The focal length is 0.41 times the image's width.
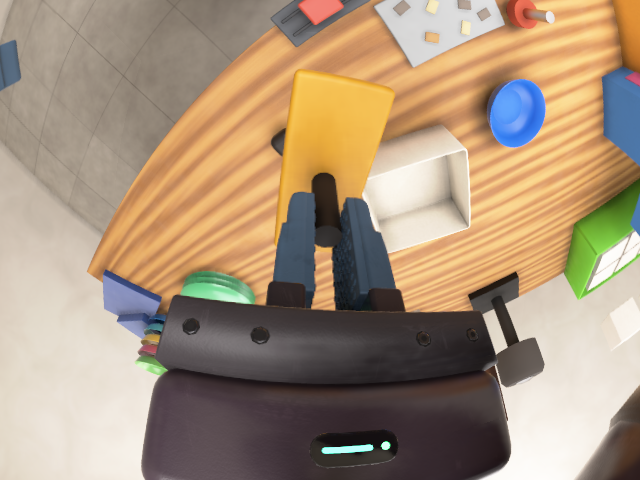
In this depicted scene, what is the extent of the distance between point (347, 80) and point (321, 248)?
0.375 ft

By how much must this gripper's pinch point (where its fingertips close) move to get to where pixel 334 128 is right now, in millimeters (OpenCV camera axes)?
(5, -48, -7)

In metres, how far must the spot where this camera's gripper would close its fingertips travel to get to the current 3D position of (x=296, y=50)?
0.385

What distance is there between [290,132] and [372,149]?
1.73 inches

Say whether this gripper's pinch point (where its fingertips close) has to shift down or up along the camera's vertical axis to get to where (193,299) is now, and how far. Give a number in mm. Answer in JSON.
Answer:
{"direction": "down", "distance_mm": 23}

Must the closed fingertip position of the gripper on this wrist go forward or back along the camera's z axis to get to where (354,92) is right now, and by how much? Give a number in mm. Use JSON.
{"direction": "back", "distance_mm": 20}

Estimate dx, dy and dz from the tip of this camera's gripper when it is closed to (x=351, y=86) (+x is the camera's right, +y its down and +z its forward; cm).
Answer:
(1.3, -6.4, -2.2)

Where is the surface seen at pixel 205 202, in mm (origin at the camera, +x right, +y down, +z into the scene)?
(-272, -89, 584)

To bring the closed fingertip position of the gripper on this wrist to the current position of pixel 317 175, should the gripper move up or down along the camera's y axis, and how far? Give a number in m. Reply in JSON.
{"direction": "up", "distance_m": 0.028}

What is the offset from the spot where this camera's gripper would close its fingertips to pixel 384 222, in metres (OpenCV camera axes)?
(0.152, -0.034, 0.486)

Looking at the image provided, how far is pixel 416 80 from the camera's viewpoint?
393mm

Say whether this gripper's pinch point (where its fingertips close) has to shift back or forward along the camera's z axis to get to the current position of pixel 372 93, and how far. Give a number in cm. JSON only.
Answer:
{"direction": "back", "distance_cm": 2.0}

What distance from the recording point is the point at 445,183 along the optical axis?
550 millimetres

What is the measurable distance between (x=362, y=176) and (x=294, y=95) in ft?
0.194

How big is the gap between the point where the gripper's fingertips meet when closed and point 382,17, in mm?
403

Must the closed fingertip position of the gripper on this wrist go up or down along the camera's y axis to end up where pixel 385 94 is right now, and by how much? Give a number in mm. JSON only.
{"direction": "up", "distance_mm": 62}

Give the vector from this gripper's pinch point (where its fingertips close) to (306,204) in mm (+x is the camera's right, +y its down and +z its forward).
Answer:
(-8, -7, -22)

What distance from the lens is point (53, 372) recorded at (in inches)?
35.94

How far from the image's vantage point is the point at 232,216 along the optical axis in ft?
2.026

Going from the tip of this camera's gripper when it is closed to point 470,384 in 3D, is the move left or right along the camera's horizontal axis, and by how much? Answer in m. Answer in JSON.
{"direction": "right", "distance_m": 0.038}
